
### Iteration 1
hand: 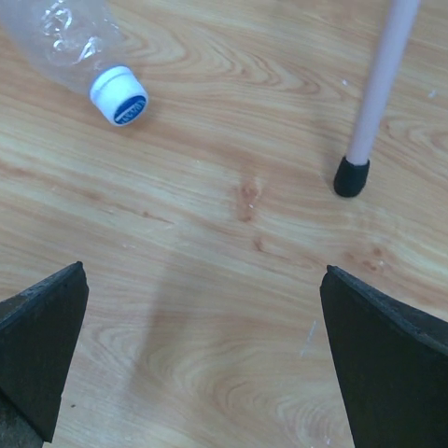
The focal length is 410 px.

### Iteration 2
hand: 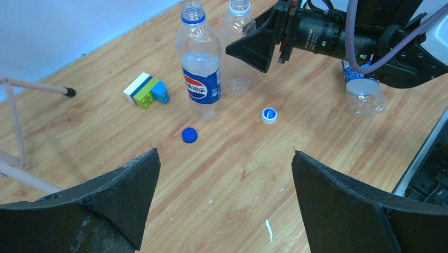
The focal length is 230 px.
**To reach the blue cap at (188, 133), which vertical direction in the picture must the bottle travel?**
Down.

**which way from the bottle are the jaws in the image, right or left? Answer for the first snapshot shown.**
Right.

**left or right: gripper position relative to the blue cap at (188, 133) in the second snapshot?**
Right.

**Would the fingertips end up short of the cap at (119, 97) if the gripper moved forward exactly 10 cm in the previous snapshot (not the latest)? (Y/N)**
Y.

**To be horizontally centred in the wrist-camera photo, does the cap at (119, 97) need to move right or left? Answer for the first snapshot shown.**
Right.

